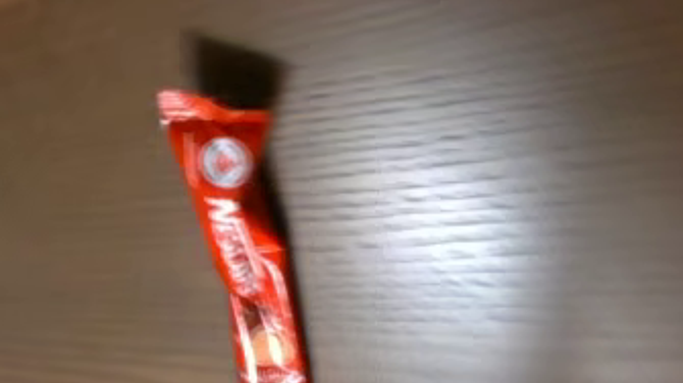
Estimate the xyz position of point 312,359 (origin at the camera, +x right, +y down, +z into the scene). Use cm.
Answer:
(-1.1, 6.6, 25.6)

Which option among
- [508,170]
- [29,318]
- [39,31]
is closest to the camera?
[508,170]

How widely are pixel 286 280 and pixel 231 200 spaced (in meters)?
0.041

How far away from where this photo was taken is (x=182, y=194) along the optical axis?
236 mm

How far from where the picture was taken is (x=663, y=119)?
0.576 feet

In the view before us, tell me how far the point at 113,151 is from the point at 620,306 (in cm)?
17.8

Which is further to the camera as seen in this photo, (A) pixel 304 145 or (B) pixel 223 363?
(B) pixel 223 363

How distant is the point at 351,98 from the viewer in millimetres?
199

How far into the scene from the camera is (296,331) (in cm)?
24.4

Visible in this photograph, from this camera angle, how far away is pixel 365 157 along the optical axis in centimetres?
20.7

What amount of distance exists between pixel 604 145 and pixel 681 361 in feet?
0.255

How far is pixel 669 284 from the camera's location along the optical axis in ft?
0.644

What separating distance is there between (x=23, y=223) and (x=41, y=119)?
0.055m

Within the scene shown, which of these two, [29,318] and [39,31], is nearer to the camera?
[39,31]

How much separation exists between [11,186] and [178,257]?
0.253 ft

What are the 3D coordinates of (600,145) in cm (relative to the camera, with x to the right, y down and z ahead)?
(7.0, -1.2, 18.4)

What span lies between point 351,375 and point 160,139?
0.376ft

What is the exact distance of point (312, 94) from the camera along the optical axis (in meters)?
0.202

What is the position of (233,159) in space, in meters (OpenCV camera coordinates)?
(-0.033, -0.009, 0.202)

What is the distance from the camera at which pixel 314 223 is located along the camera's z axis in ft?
0.735

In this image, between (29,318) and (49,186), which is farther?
(29,318)

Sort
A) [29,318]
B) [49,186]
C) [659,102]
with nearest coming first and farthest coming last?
1. [659,102]
2. [49,186]
3. [29,318]

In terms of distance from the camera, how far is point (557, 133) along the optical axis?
18.5 cm
